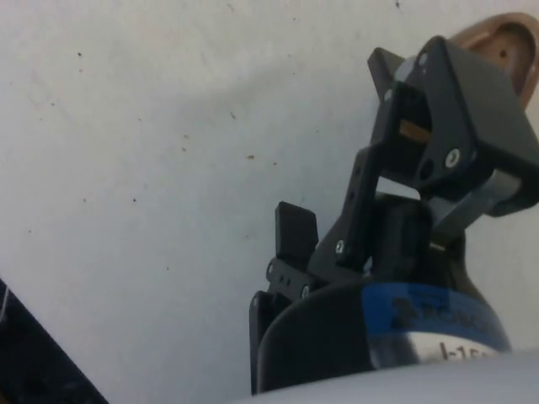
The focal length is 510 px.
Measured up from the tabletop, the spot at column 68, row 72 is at 0.00 meters.
